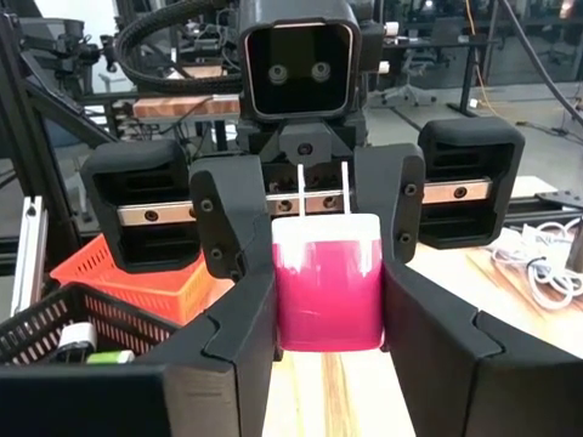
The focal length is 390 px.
Ranking the spot at (547, 158) and the spot at (45, 159) by depth, the farther comes out as the spot at (547, 158).
Checking the spot at (548, 245) against the spot at (425, 34), the farther from the camera turns out to be the spot at (425, 34).
The depth of the spot at (560, 136) is 3.48 metres.
In this image, the spot at (434, 73) is behind the spot at (154, 353) by roughly 4.41 metres.
